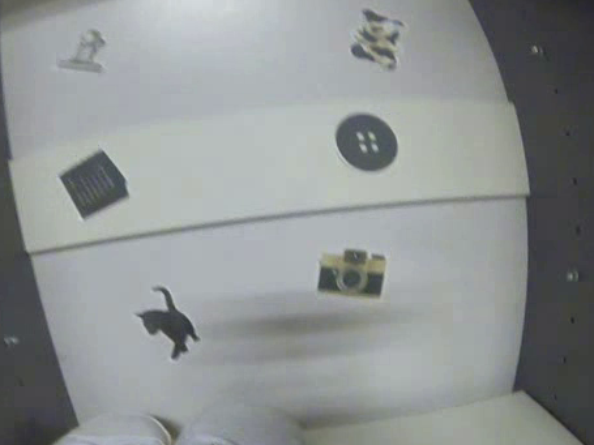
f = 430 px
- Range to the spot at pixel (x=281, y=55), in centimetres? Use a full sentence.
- The spot at pixel (x=281, y=55) sits 26.1cm from the camera.
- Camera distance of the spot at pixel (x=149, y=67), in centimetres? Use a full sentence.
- The spot at pixel (x=149, y=67) lies at roughly 25.3cm from the camera.
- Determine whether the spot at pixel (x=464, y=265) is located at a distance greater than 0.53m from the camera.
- No.
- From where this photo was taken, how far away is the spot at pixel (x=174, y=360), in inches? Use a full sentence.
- The spot at pixel (x=174, y=360) sits 10.3in from the camera.
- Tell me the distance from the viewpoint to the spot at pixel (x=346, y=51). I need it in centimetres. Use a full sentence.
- Along the camera's viewing axis, the spot at pixel (x=346, y=51) is 26.5cm out.
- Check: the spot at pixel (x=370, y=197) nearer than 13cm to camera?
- No.
